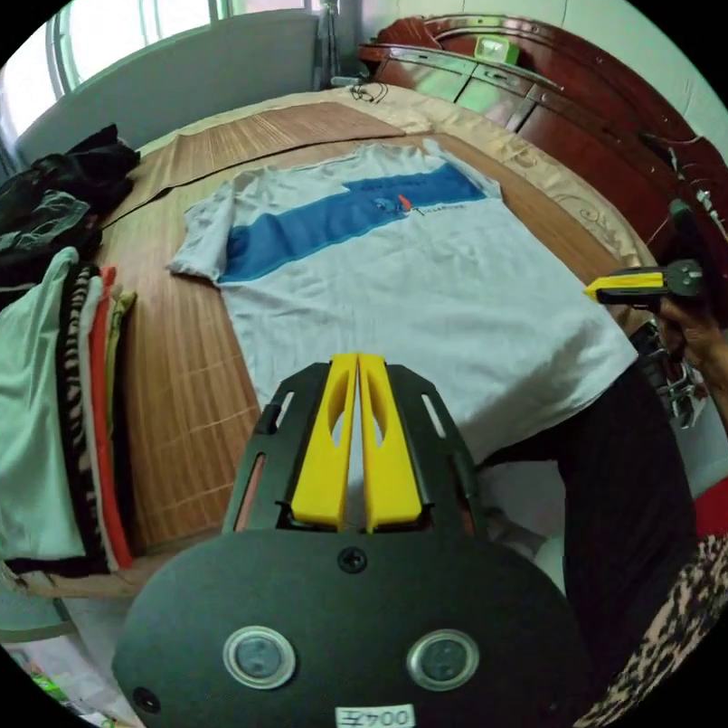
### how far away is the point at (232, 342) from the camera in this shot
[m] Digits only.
0.355

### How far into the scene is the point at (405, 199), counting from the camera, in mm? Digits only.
524

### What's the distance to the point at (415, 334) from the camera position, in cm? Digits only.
36.9

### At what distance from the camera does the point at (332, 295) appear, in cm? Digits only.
39.3

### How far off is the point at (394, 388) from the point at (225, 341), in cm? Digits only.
34.1

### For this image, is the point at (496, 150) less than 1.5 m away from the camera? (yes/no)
Yes.

